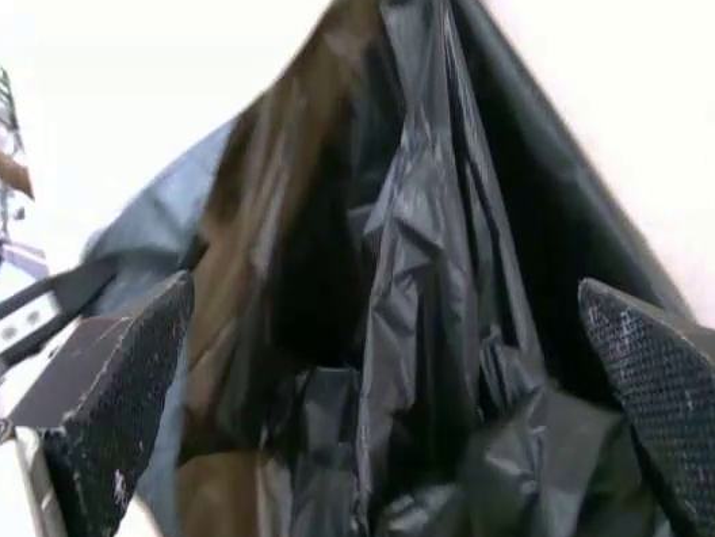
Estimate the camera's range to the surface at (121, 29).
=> 42.6cm
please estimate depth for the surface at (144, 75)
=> 42.4cm
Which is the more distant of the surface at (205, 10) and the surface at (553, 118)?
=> The surface at (205, 10)
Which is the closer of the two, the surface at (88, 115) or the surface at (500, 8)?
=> The surface at (500, 8)
